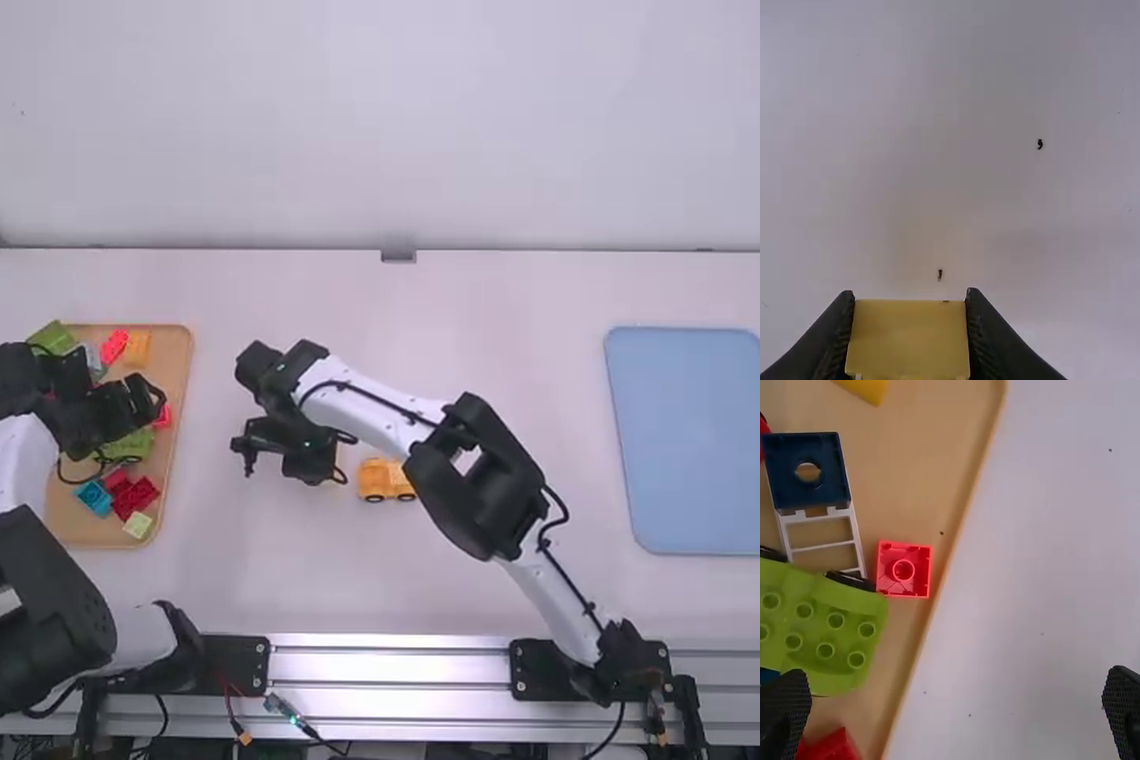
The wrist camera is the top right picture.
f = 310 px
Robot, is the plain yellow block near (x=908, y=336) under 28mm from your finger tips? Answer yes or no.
Yes
